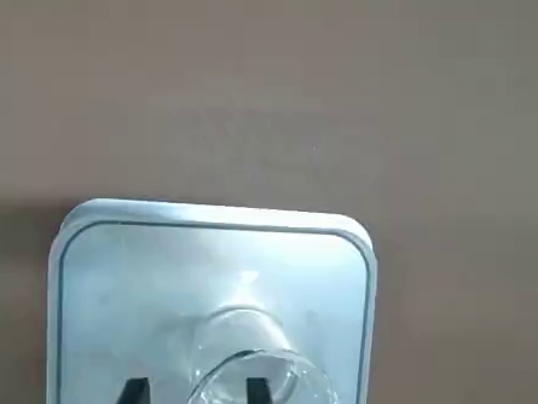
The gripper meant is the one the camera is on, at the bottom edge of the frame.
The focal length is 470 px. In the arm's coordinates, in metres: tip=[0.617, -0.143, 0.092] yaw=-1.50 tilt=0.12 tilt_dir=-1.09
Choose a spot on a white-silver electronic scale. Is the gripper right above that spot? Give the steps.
White-silver electronic scale: pixel (93, 305)
Where the gripper would land: (194, 349)
Error right in the image ≈ -0.043 m
Error up in the image ≈ 0.021 m
Image right, in the arm's axes = (cos(yaw), sin(yaw)) = (cos(-1.50), sin(-1.50)) = (0.071, -0.997)
Image up, in the arm's axes = (-sin(yaw), cos(yaw)) = (0.997, 0.071)
Move = error right × image right + error up × image up = -0.043 × (0.071, -0.997) + 0.021 × (0.997, 0.071) = (0.018, 0.044) m
Goal = tip + move = (0.617, -0.143) + (0.018, 0.044) = (0.635, -0.099) m
Distance to move = √(0.018² + 0.044²) = 0.048 m
Lined up (within 0.02 m)? 0.048 ≥ 0.02, so no
